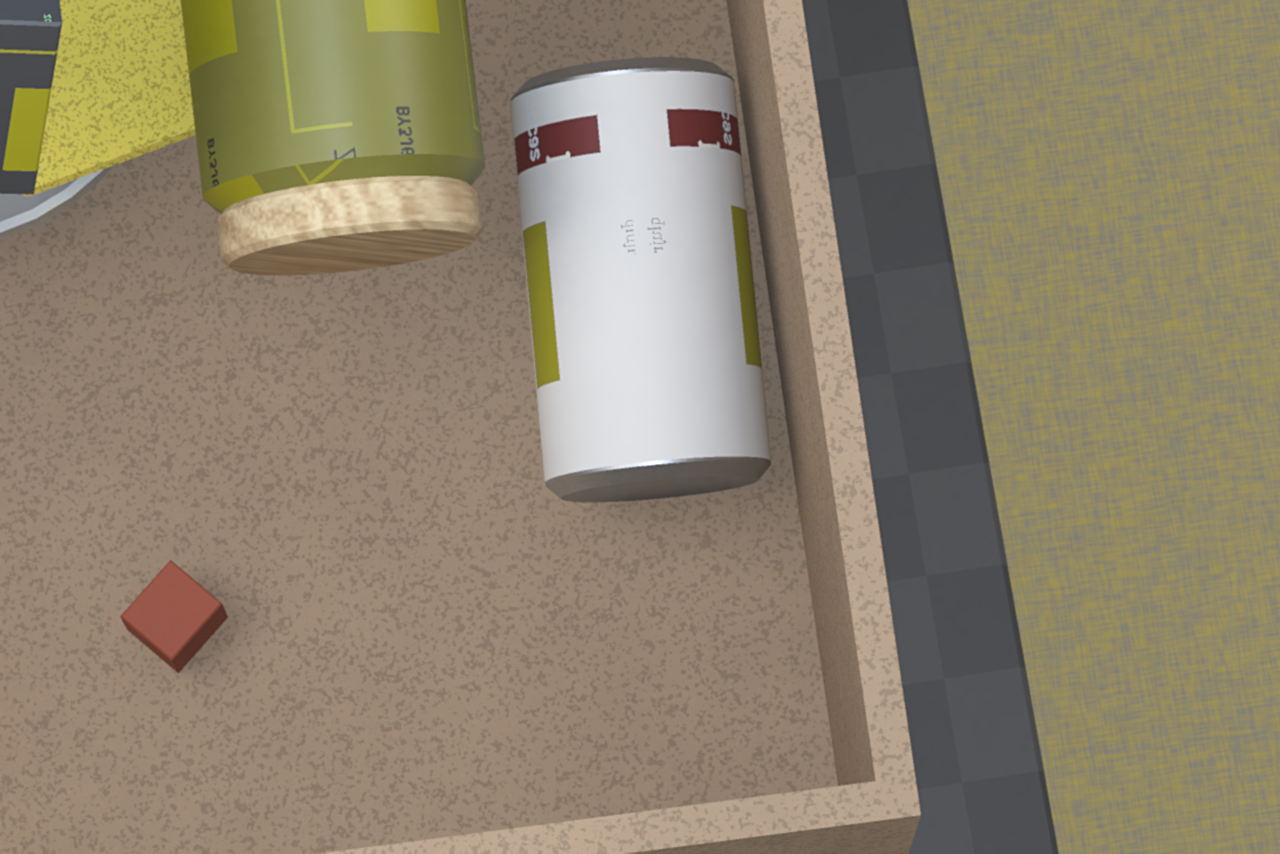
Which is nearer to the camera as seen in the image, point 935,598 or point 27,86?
point 27,86

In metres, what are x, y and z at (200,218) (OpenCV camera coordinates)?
(-0.133, -0.063, 1.449)

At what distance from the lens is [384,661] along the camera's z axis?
1.416 meters

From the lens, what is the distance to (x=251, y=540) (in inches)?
56.10

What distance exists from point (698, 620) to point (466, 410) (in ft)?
0.310

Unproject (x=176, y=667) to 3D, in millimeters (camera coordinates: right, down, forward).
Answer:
(-136, 71, 1407)

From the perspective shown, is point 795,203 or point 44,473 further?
point 44,473

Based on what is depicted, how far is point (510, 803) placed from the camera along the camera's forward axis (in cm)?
140.5

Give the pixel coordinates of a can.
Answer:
[639,280]

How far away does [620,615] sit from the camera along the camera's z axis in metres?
1.419

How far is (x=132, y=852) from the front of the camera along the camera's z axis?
1.403 m

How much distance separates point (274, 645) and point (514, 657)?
0.071 m

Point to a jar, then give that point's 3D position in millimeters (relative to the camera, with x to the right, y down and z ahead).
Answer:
(335,131), at (-83, -81, 1308)

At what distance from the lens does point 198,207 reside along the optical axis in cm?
145.0

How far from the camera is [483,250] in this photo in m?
1.446

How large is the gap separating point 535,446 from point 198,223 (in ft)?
0.405

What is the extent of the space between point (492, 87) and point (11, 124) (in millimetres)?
242

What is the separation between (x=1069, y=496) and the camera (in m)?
2.335

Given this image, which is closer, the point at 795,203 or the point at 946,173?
the point at 795,203
